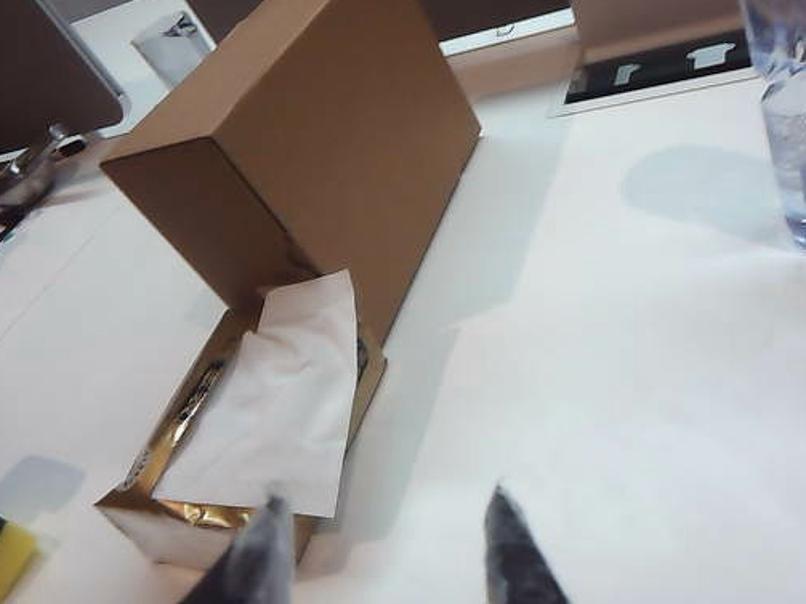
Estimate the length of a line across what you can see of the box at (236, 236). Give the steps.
Real span: about 17.7 cm
Opposite edges: (124, 191), (400, 303)
Apparent span = sqrt((400 - 124)^2 + (303 - 191)^2) = 298 px
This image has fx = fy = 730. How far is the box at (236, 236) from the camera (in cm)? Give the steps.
Depth = focal length * real span / apparent span = 730 * 17.7 / 298 = 43.4 cm
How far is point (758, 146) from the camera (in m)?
0.46
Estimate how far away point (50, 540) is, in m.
0.45
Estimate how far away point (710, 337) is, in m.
0.37
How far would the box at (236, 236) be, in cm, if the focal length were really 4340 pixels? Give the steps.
Depth = focal length * real span / apparent span = 4340 * 17.7 / 298 = 257.8 cm
